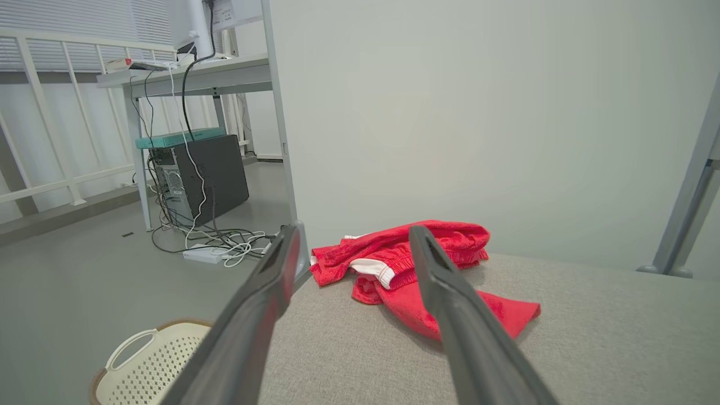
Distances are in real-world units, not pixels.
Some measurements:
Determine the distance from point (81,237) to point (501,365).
about 2.086 m
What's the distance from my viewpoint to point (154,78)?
about 0.993 m
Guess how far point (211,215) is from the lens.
about 1.486 m
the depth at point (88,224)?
about 1.619 m
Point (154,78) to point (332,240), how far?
about 0.875 m
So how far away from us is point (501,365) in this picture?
about 0.056 m
